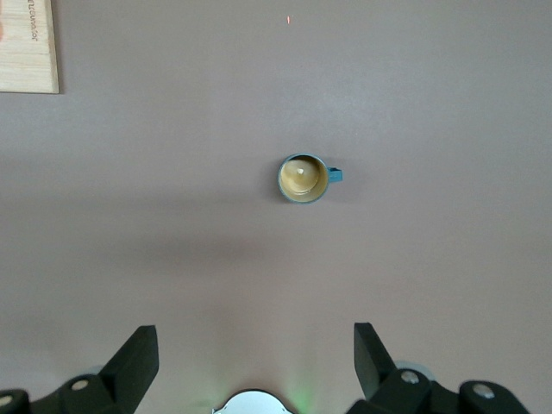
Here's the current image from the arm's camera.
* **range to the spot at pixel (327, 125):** 60.5cm
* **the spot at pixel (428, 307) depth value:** 66.9cm
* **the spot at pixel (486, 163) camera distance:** 61.0cm
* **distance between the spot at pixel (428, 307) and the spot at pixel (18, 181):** 84.4cm
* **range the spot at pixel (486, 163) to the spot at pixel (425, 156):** 11.4cm
